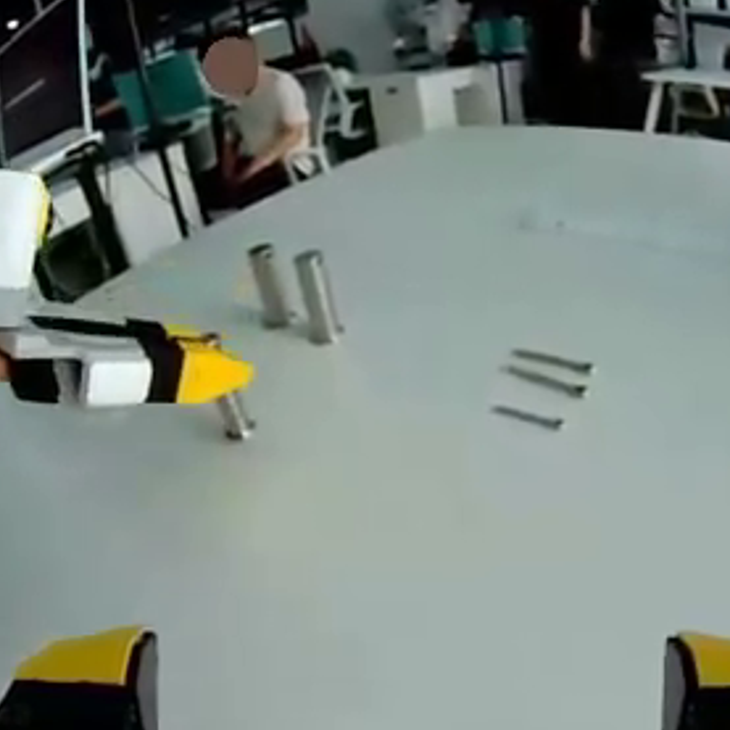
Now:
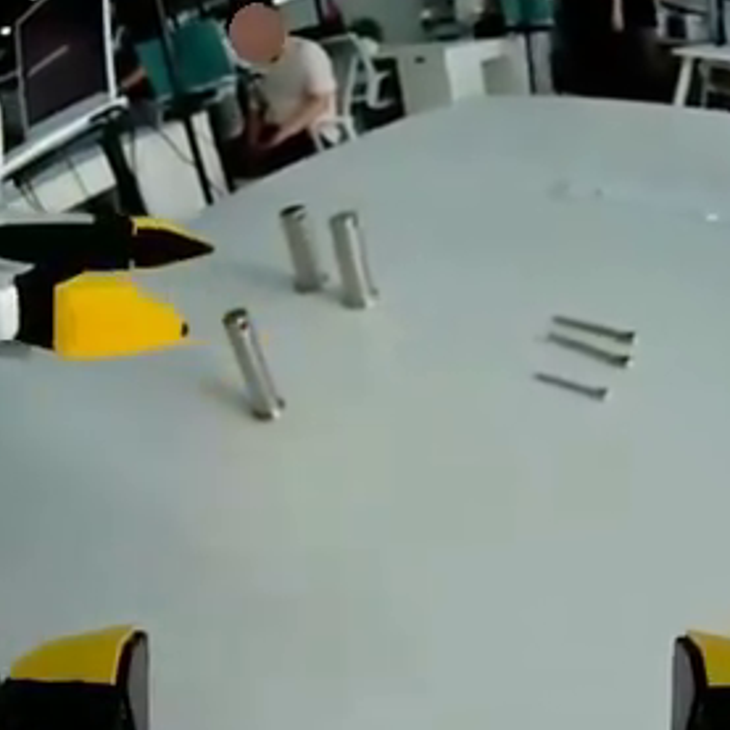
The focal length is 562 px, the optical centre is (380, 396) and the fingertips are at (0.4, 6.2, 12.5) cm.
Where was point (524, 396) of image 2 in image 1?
[486, 427]
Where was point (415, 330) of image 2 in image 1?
[381, 365]
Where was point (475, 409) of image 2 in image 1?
[437, 441]
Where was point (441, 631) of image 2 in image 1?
[410, 652]
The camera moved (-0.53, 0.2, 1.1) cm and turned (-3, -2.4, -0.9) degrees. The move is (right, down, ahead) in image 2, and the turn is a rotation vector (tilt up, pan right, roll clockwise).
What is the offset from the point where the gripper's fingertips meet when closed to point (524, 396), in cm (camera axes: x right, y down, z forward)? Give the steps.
Match in image 1: (486, 427)
Lens distortion: too large to triangulate
Depth by eye ≈ 27.8 cm
Right of the camera ≈ 7.3 cm
Down from the camera ≈ 0.0 cm
Offset = (right, down, depth) − fingertips = (7.3, 0.0, 27.8) − (0.4, 6.2, 12.5) = (6.9, -6.2, 15.3) cm
Is that point where the fingertips would close? no
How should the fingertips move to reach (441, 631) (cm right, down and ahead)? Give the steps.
Match in image 1: (410, 652)
Lens distortion: too large to triangulate
Depth by eye ≈ 18.5 cm
Right of the camera ≈ 2.1 cm
Down from the camera ≈ 8.3 cm
Offset = (right, down, depth) − fingertips = (2.1, 8.3, 18.5) − (0.4, 6.2, 12.5) = (1.7, 2.1, 6.0) cm
Is that point where the fingertips would close? no
